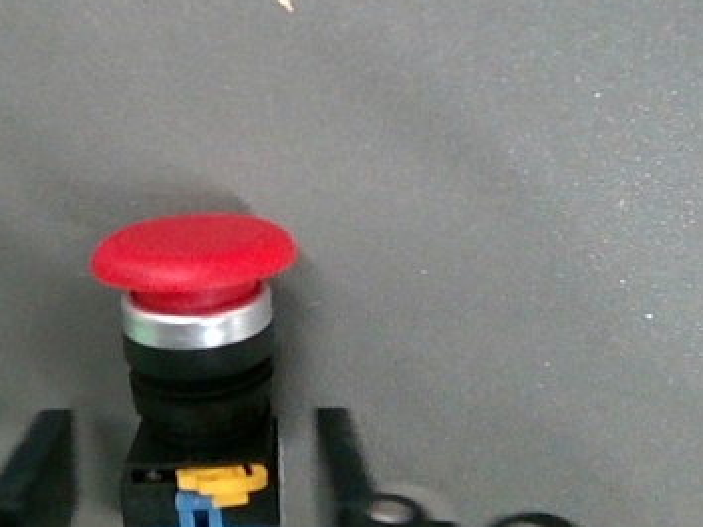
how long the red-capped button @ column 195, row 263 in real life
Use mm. around 36 millimetres
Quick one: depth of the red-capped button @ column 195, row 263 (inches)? I'd estimate 5.3 inches.
